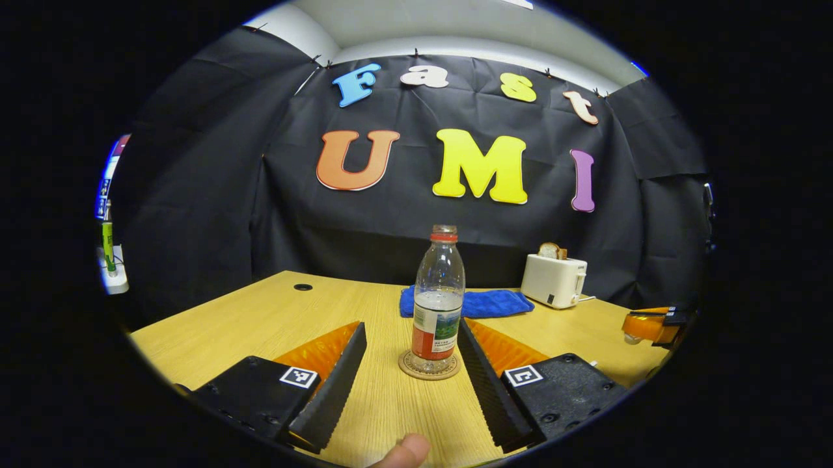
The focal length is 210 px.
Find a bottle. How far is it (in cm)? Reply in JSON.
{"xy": [440, 275], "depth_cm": 19.9}
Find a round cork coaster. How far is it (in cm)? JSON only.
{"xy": [452, 369], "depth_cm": 21.6}
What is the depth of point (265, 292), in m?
0.38
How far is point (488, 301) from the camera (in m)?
0.45
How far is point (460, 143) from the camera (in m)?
0.63
